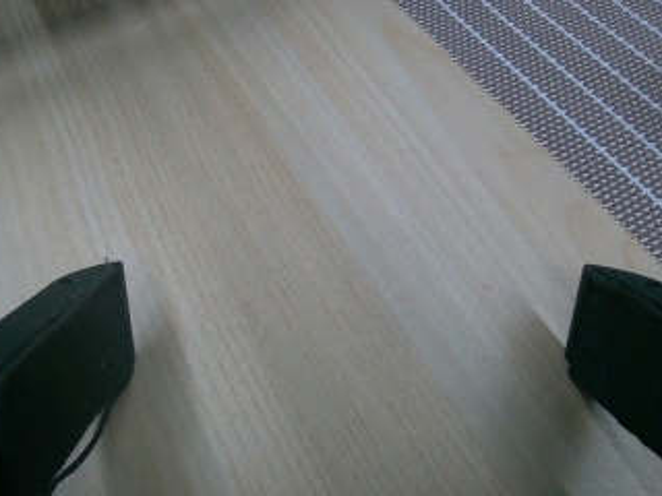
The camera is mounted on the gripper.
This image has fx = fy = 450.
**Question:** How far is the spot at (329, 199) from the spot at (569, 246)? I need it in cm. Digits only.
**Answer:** 6.3

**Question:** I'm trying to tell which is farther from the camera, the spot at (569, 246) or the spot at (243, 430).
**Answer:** spot at (569, 246)

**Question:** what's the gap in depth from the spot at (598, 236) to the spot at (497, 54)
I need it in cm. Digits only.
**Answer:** 2.8

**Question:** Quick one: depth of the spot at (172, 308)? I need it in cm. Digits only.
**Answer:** 10.8

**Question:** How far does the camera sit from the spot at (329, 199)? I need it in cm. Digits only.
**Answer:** 12.3

